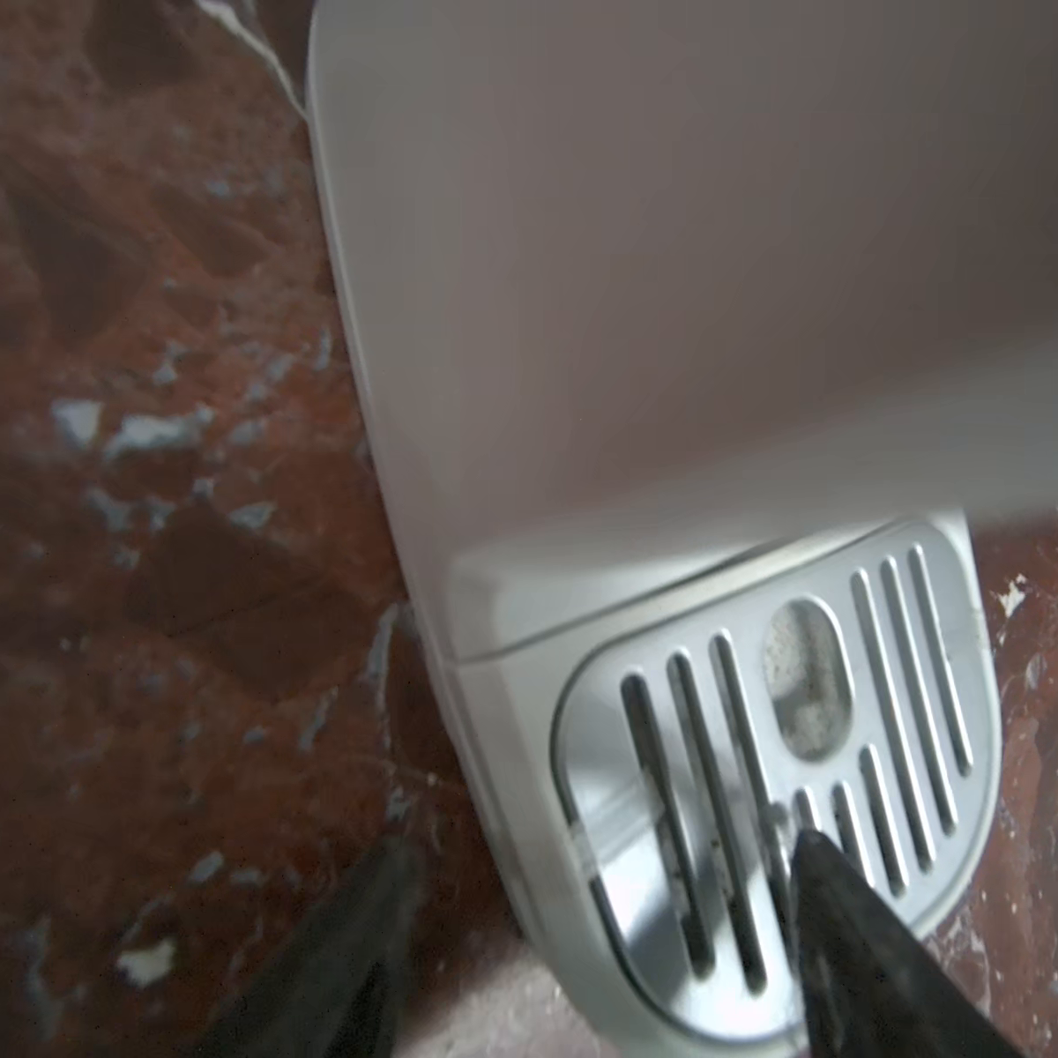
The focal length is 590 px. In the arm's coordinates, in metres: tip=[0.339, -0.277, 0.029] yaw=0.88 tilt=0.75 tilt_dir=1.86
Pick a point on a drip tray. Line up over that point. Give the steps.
Drip tray: pixel (804, 707)
Where the gripper would land: (598, 861)
Error right in the picture ≈ 0.040 m
Error up in the picture ≈ 0.020 m
Picture right, in the arm's axes = (cos(yaw), sin(yaw)) = (cos(0.88), sin(0.88)) = (0.637, 0.771)
Picture up, in the arm's axes = (-sin(yaw), cos(yaw)) = (-0.771, 0.637)
Move = error right × picture right + error up × picture up = 0.040 × (0.637, 0.771) + 0.020 × (-0.771, 0.637) = (0.010, 0.044) m
Goal = tip + move = (0.339, -0.277) + (0.010, 0.044) = (0.349, -0.233) m
Distance to move = √(0.010² + 0.044²) = 0.045 m
Lined up to begin with (within 0.02 m)? 0.045 ≥ 0.02, so no
